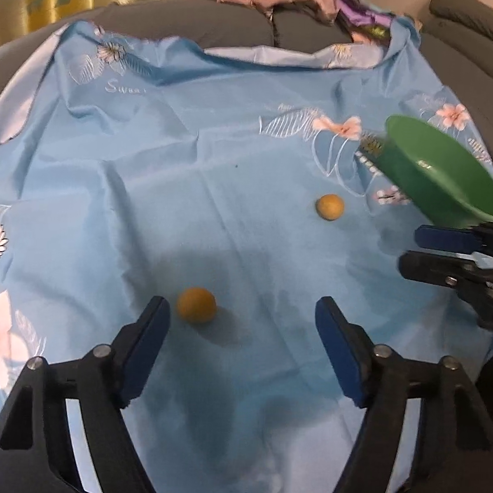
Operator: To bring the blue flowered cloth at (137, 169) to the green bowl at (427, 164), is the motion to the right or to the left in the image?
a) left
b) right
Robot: b)
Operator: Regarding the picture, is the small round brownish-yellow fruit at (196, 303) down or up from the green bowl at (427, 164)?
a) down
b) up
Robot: a)
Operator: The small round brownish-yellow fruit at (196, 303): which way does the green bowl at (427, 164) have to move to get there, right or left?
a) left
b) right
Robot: a)
